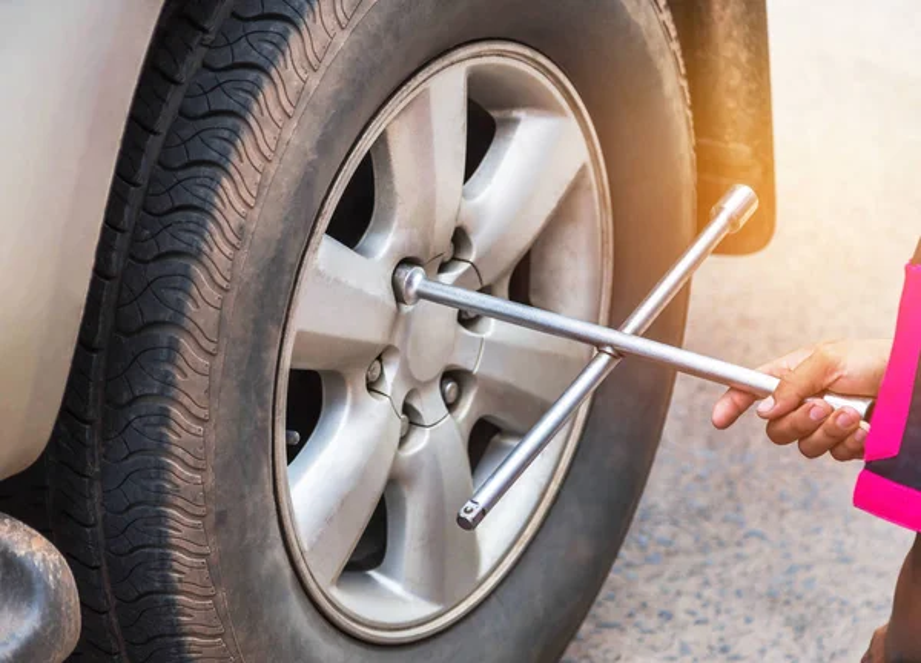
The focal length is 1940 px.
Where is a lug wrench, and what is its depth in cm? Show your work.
Pixel: (605, 343)
Endpoints: (402, 301), (757, 204)
Size in pixels = √((757 − 402)² + (301 − 204)²) = 368 px
Real size ≈ 26.2 cm
Depth = focal length × real size / size in pixels = 1940 × 26.2 / 368 = 138.1 cm
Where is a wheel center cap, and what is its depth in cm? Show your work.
Pixel: (427, 339)
Endpoints: (419, 382), (435, 304)
Size in pixels = √((435 − 419)² + (382 − 304)²) = 80 px
Real size ≈ 6.0 cm
Depth = focal length × real size / size in pixels = 1940 × 6.0 / 80 = 145.5 cm
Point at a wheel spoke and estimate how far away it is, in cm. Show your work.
Pixel: (341, 476)
Endpoints: (316, 579), (363, 384)
Size in pixels = √((363 − 316)² + (579 − 384)²) = 201 px
Real size ≈ 14.4 cm
Depth = focal length × real size / size in pixels = 1940 × 14.4 / 201 = 139.0 cm
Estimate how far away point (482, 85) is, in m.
1.482
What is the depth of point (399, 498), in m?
1.483
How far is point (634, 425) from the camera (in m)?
1.699
